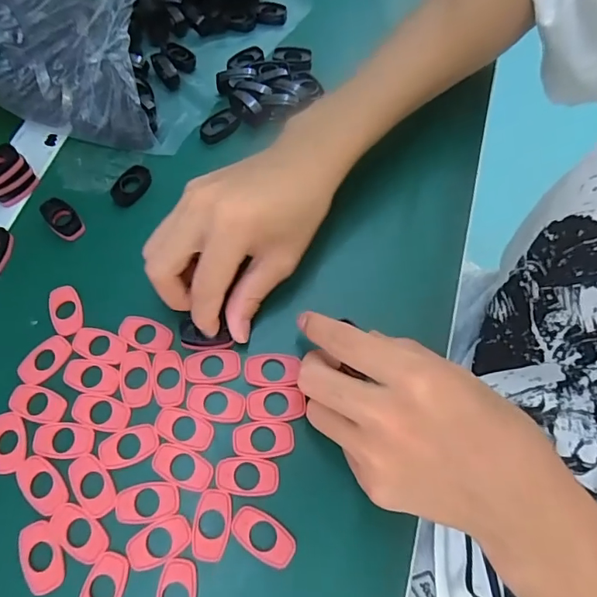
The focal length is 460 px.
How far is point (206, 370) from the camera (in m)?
0.260
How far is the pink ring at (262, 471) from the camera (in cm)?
23.6
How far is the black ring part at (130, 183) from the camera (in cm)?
32.2
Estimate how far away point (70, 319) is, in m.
0.282
